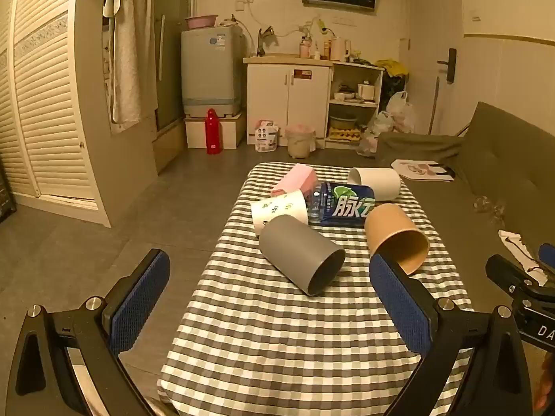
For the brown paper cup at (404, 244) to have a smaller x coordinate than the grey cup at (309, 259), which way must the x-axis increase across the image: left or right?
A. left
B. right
A.
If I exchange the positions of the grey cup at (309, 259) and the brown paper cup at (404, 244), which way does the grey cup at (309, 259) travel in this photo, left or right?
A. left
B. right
B.
